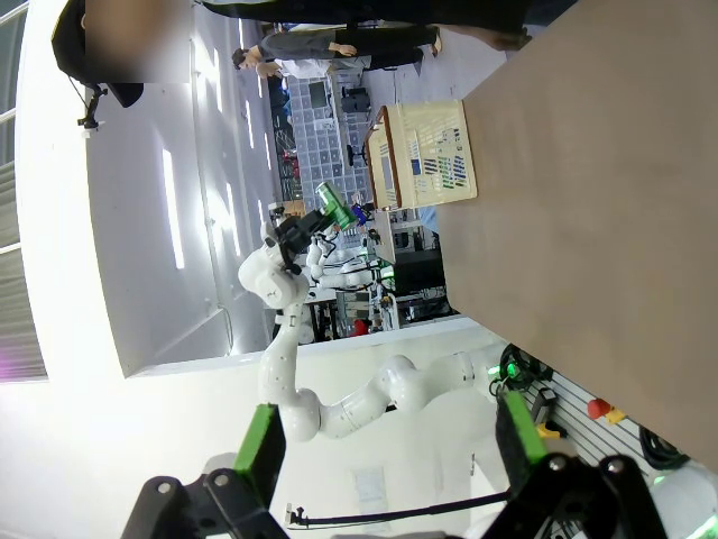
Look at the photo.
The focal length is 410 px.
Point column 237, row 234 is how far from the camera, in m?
Roughly 5.109 meters from the viewpoint.
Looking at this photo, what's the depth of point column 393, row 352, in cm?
About 204.6 centimeters from the camera.
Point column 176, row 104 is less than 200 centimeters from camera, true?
No.
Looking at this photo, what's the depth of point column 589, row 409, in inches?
Point column 589, row 409 sits about 23.9 inches away.
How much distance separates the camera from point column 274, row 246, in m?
Estimated at 1.060 meters.
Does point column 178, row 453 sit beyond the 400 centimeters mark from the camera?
No.
